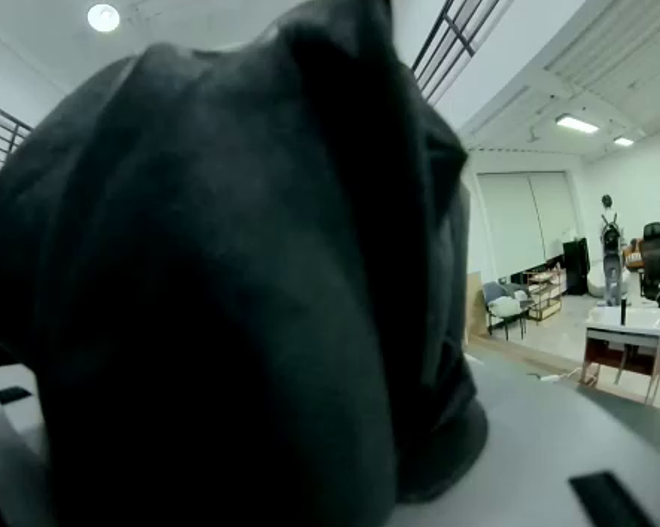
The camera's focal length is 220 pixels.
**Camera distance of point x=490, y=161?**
Point x=490, y=161 lies at roughly 3.44 meters from the camera.

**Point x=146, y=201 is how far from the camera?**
Judging by eye, point x=146, y=201 is 0.06 meters from the camera.

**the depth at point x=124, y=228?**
The photo places point x=124, y=228 at a depth of 0.06 meters.

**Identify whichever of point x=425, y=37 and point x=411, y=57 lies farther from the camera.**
Between point x=425, y=37 and point x=411, y=57, the greater distance from the camera belongs to point x=411, y=57.

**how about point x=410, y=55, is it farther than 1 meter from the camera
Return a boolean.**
true

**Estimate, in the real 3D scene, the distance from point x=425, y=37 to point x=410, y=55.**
Measured point to point, point x=425, y=37 and point x=410, y=55 are 0.49 meters apart.

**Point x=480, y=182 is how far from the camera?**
The distance between the lens and point x=480, y=182 is 3.49 meters.

